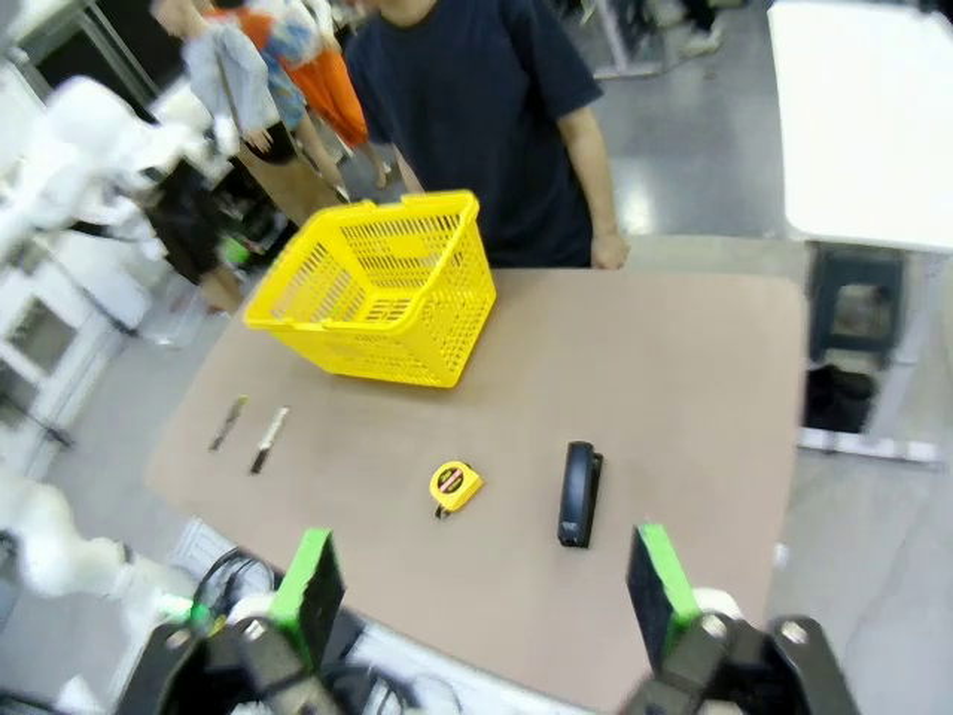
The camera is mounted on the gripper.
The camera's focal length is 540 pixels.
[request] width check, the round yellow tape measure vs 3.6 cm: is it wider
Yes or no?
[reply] yes
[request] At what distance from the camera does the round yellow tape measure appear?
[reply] 68.1 cm
